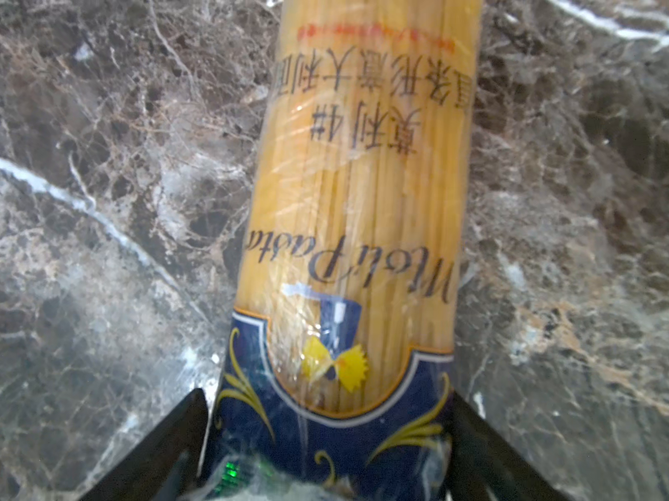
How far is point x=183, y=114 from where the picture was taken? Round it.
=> 12 cm.
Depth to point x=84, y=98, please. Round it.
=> 12 cm.
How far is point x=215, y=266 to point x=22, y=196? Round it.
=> 9 cm.
